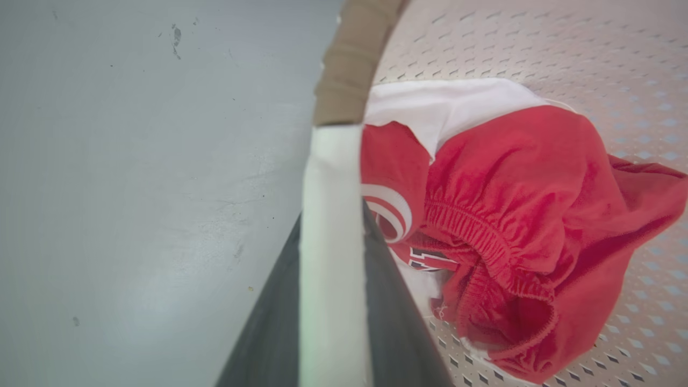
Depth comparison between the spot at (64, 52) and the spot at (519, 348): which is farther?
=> the spot at (64, 52)
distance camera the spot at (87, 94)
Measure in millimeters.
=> around 233 millimeters
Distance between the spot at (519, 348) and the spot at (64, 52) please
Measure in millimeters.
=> around 464 millimeters
